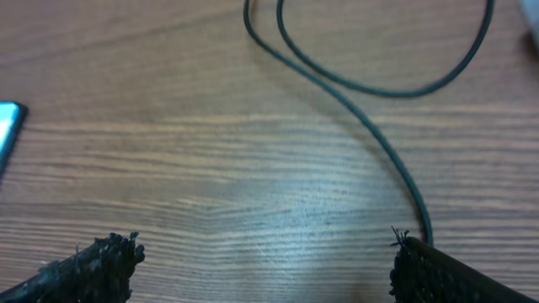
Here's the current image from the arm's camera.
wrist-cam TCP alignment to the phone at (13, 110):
Left 23.4 centimetres, up 0.1 centimetres
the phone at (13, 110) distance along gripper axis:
16.8 centimetres
